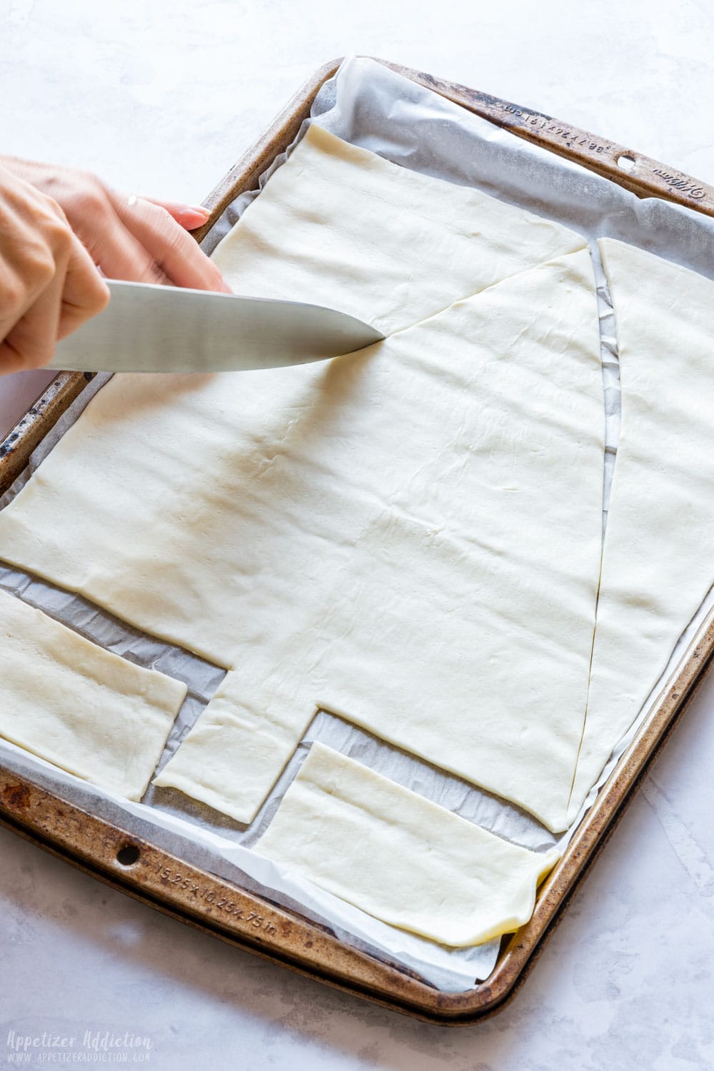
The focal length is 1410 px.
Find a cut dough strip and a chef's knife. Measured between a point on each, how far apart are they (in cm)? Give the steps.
Cut dough strip: at (401, 855), depth ≈ 61.6 cm
Chef's knife: at (203, 332), depth ≈ 65.9 cm
Difference across the image ≈ 25.2 cm
Depth difference = 65.9 - 61.6 = 4.3 cm
Total distance = √(difference across the image² + depth difference²) = √(25.2² + 4.3²) = 25.6 cm
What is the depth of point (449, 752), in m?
0.64
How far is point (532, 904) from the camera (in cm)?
59.3
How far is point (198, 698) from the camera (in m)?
0.65
